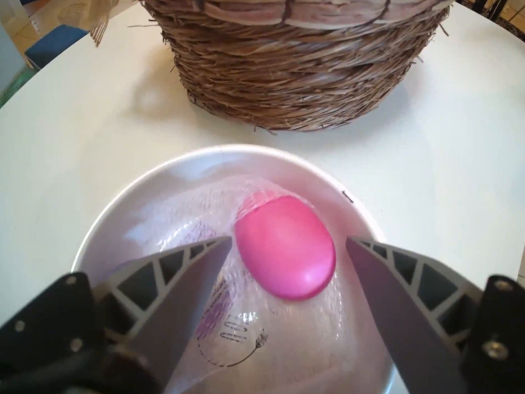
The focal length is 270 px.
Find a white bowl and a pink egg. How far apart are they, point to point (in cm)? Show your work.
White bowl: pixel (118, 208), depth ≈ 12.1 cm
Pink egg: pixel (286, 256), depth ≈ 11.7 cm
Difference across the image ≈ 8.3 cm
Depth difference = 12.1 − 11.7 = 0.4 cm
Distance = √(difference across the image² + depth difference²) = √(8.3² + 0.4²) = 8.3 cm
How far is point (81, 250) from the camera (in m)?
0.106
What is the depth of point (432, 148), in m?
0.204
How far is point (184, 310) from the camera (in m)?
0.084
